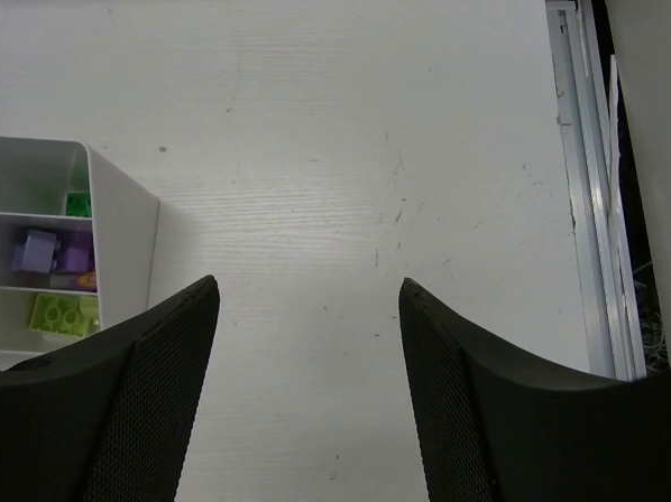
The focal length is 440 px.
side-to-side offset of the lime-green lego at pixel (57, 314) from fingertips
0.225 m left.
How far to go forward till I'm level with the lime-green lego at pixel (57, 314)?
0.103 m.
